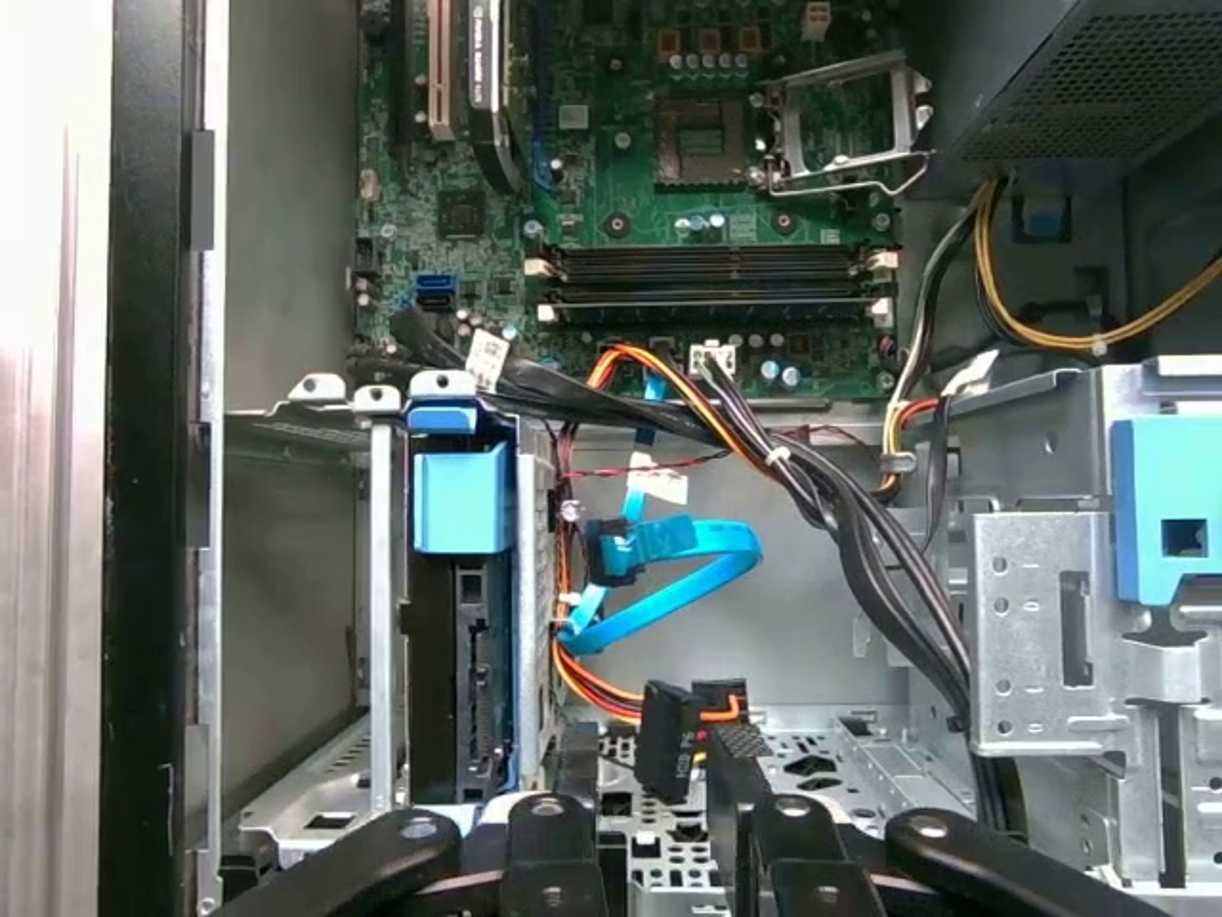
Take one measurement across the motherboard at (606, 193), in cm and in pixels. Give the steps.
Physical size ≈ 24.0 cm
Edge pixels: (360, 187), (894, 201)
Size in the image = √((894 − 360)² + (201 − 187)²) = 534 px
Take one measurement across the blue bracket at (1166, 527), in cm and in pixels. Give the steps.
Physical size ≈ 4.5 cm
Edge pixels: (1166, 415), (1166, 606)
Size in the image = 606 − 415 = 191 px
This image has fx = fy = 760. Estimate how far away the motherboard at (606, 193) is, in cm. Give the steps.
Distance = focal length × physical size ÷ size in the image = 760 × 24.0 ÷ 534 = 34.2 cm
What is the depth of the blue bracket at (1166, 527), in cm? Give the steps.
Distance = focal length × physical size ÷ size in the image = 760 × 4.5 ÷ 191 = 17.9 cm
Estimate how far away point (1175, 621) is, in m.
0.187
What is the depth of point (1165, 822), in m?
0.187
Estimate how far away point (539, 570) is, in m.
0.224
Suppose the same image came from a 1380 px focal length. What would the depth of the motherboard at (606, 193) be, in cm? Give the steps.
Distance = focal length × physical size ÷ size in the image = 1380 × 24.0 ÷ 534 = 62.0 cm
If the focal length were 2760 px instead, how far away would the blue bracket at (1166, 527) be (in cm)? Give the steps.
Distance = focal length × physical size ÷ size in the image = 2760 × 4.5 ÷ 191 = 65.0 cm
